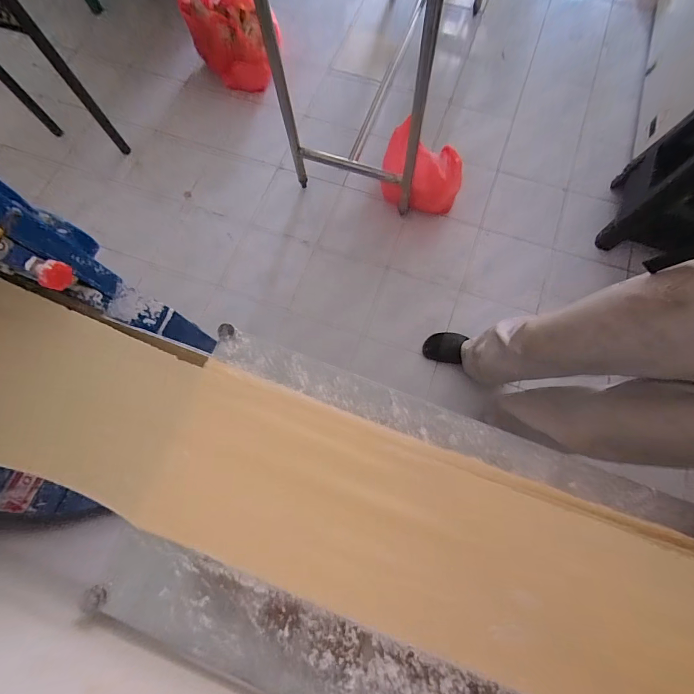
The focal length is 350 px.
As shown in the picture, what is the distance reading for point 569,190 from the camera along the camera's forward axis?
1.453 m

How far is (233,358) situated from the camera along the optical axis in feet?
1.707

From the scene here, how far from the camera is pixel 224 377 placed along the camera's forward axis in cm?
49.9

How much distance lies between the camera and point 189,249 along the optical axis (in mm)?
1427

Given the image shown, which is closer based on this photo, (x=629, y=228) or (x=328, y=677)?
(x=328, y=677)

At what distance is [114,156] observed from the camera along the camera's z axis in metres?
1.532

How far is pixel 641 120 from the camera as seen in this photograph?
5.360 ft

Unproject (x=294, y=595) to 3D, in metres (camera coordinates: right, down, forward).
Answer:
(-0.065, 0.308, 0.440)

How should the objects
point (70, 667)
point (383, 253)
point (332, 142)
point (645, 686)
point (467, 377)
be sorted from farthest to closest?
point (332, 142) > point (383, 253) > point (467, 377) > point (70, 667) > point (645, 686)

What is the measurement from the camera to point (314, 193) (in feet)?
5.122

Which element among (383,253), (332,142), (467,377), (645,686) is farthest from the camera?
(332,142)

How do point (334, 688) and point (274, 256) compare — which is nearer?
point (334, 688)

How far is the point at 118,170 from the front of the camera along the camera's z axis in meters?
1.495

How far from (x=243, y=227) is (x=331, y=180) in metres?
0.432

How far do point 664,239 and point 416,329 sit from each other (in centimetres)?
99.7

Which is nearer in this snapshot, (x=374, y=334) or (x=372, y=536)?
(x=372, y=536)

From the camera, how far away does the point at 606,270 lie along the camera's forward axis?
50.33 inches

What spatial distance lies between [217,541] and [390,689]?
26.5 centimetres

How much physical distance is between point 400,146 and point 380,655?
4.302ft

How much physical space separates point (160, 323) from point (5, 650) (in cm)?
47.1

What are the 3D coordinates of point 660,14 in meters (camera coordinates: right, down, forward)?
(1.530, -1.623, 1.678)

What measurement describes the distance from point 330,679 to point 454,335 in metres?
1.068

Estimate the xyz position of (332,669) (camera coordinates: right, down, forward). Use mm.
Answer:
(-16, 373, 406)
